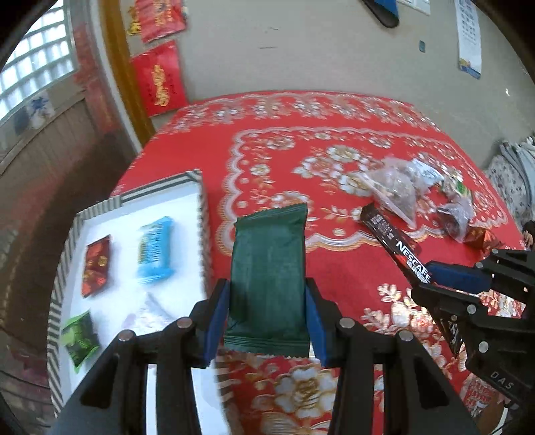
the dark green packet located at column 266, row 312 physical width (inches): 1.7
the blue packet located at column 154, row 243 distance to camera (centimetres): 19.1
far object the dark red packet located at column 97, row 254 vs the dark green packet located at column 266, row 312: dark red packet
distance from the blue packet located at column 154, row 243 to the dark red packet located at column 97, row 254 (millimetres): 92
